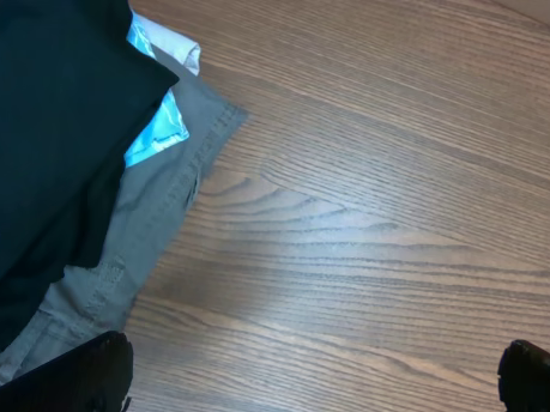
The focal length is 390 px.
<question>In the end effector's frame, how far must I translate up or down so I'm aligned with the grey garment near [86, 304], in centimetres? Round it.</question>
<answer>Go 10cm down.</answer>
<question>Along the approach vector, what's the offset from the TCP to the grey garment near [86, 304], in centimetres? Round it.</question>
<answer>I'd say 14cm.</answer>
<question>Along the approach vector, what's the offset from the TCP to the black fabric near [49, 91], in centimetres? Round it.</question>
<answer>I'd say 15cm.</answer>
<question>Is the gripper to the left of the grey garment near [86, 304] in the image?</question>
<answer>no</answer>
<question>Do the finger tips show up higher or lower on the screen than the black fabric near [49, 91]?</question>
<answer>The finger tips are lower in the image.</answer>
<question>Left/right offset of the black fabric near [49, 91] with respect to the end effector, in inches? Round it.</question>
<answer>My estimate is 6in to the left.</answer>
